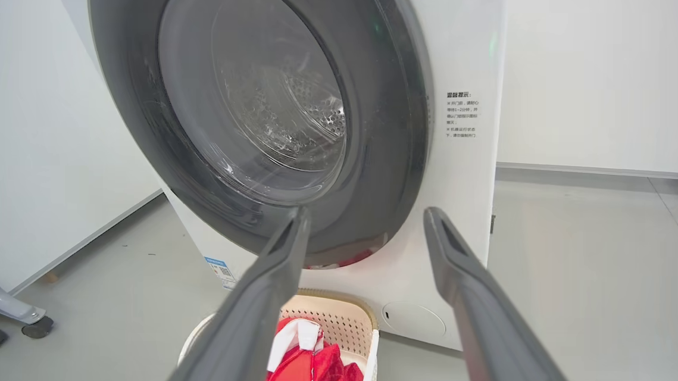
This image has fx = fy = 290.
The point at [632, 356] sits 428 millimeters from the camera.
Comparing the point at [598, 306] and the point at [582, 378], the smaller distance from the camera belongs to the point at [582, 378].
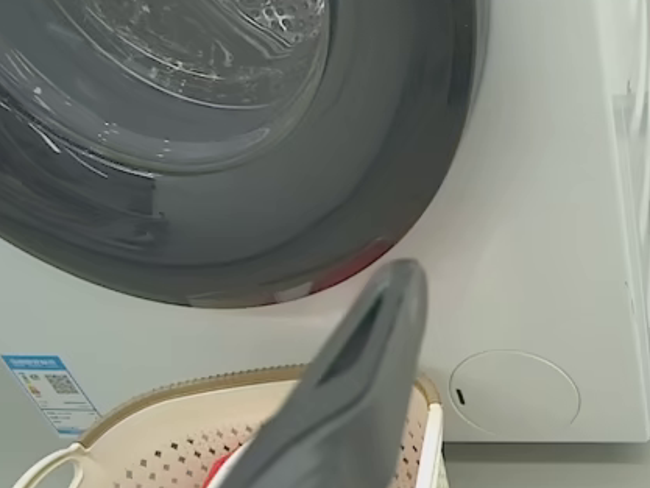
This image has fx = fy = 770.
The point at [501, 108] sits 474 millimeters from the camera.
Comparing the point at [194, 95] and the point at [557, 229], the smaller distance from the camera belongs to the point at [557, 229].
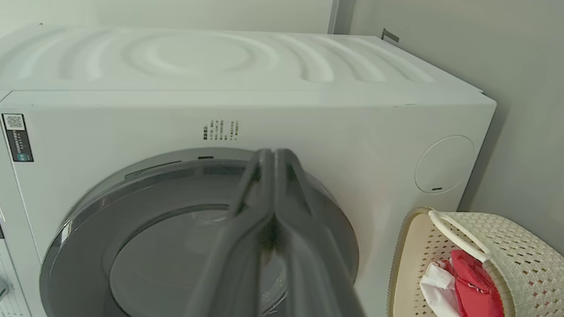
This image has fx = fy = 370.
The point at [389, 184] sits 554 millimeters from the camera.
Comparing the point at [521, 137] and the point at [77, 226], the smaller distance from the camera belongs to the point at [77, 226].
